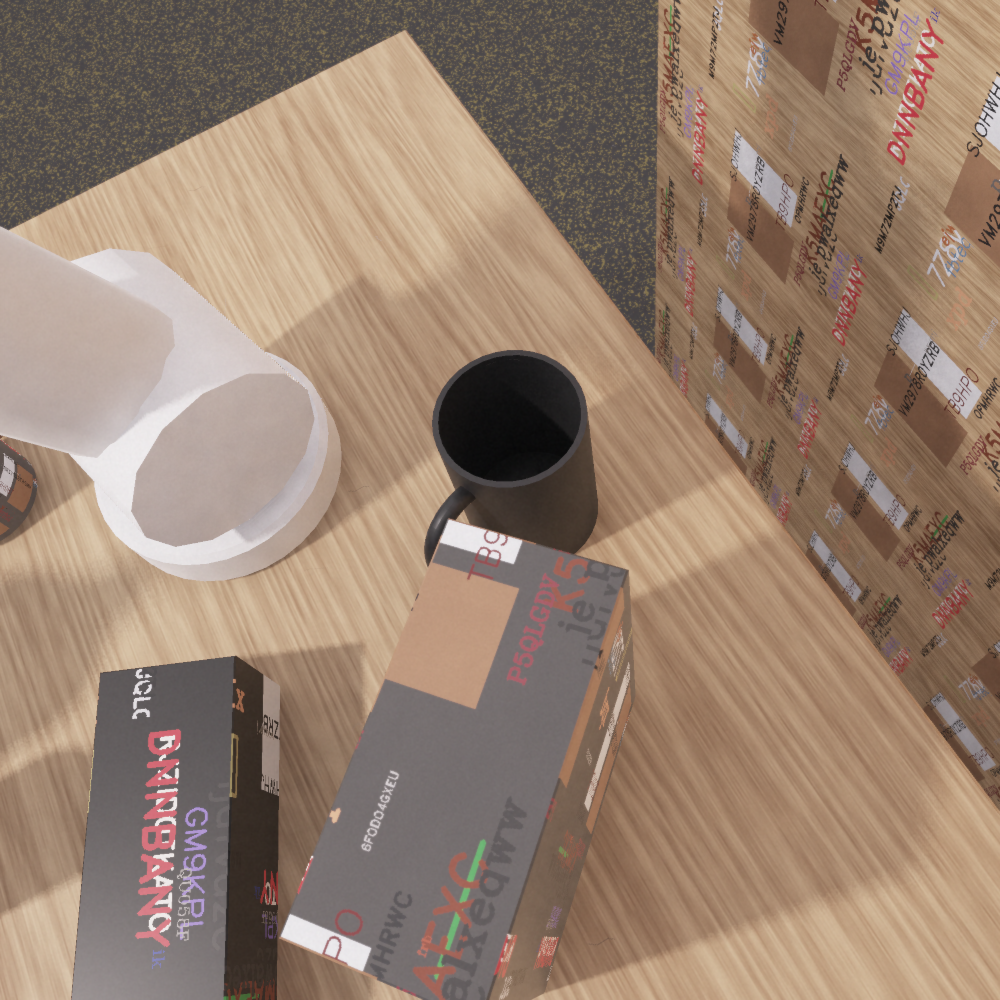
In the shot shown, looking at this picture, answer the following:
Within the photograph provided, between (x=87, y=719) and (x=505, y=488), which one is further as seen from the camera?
(x=87, y=719)

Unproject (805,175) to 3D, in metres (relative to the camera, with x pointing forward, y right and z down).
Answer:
(0.781, 0.244, -0.259)

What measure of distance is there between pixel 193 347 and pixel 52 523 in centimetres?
20.7

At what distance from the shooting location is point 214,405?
0.457 metres

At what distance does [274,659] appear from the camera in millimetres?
545

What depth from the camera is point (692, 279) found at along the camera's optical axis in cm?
110.4

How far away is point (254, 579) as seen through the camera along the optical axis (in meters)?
0.567

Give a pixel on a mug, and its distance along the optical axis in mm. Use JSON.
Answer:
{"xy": [516, 440], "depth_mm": 557}

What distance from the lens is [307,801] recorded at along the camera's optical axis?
51.0 cm

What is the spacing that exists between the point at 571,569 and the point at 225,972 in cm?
24.4

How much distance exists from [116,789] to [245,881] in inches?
2.94

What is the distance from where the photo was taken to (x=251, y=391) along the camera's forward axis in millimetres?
470

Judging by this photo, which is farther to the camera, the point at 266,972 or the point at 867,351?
the point at 867,351

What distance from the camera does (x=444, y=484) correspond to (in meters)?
0.575

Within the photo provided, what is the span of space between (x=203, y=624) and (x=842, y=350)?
604mm

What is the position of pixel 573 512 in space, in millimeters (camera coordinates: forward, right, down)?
(500, 38, 6)

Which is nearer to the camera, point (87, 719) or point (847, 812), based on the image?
point (847, 812)

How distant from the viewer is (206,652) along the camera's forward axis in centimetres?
55.2
